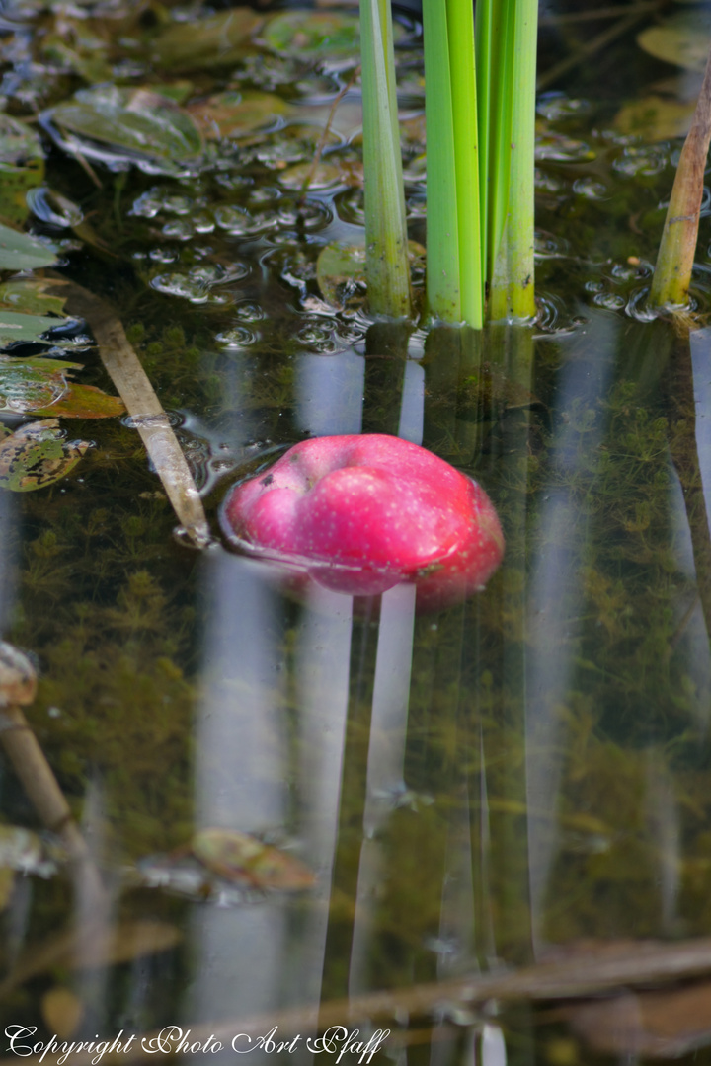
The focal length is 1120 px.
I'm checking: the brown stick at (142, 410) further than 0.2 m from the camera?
Yes
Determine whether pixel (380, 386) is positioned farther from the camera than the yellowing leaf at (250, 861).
Yes
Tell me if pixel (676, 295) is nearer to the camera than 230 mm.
No
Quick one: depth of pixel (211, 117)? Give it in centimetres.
45.8
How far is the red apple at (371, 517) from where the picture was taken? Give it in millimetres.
280
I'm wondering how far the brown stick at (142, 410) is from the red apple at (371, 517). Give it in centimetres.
9.3
